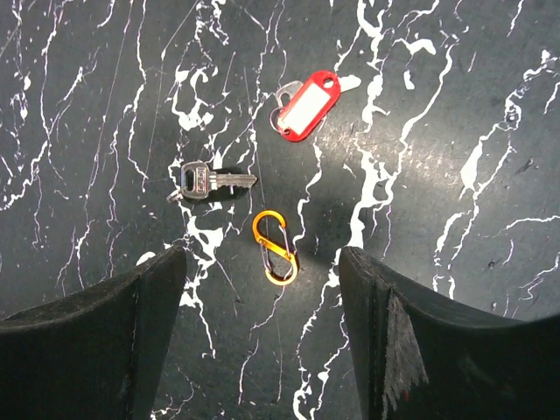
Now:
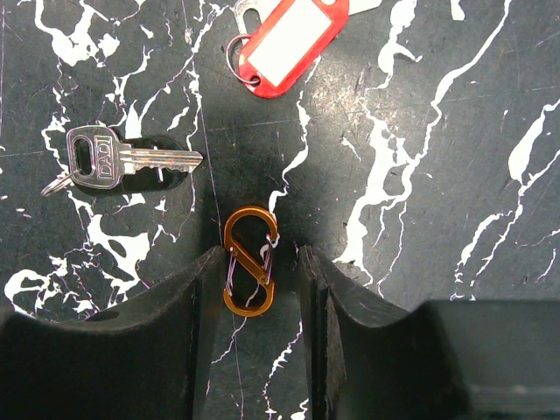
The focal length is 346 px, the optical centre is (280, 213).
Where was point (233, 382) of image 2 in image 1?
[274, 342]
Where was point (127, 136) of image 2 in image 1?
[214, 168]
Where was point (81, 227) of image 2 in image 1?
[184, 224]
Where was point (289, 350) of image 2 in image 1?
[314, 317]
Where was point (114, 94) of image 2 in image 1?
[208, 144]
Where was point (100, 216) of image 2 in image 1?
[195, 217]
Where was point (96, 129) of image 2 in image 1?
[198, 163]
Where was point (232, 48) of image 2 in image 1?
[274, 115]
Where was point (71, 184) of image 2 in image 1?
[180, 197]
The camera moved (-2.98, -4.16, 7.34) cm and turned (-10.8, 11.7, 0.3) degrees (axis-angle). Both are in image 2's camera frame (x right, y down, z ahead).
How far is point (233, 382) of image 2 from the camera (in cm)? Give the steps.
In image 1: (274, 342)
Lens distortion: small
With the camera's turn undone = (274, 342) rotated by (10.8, -11.7, -0.3) degrees = (204, 274)
Shift in y = 274 − 382 = -108 px
Pixels from centre = 274 − 213 = 61 px
Depth = (focal length × move down − pixels from centre × move ahead) / shift = (346 × (-4.16) − 61 × 7.34) / (-108) = (-1439.36 − 447.74) / (-108) = -1887.1 / (-108) = 17.5 cm
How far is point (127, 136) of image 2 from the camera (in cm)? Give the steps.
In image 1: (214, 168)
Lens distortion: small
With the camera's turn undone = (214, 168) rotated by (10.8, -11.7, -0.3) degrees = (131, 94)
Shift in y = 94 − 136 = -42 px
Pixels from centre = 94 − 213 = -119 px
Depth = (focal length × move down − pixels from centre × move ahead) / shift = (346 × (-4.16) − (-119) × 7.34) / (-42) = (-1439.36 − (-873.46)) / (-42) = -565.9 / (-42) = 13.5 cm
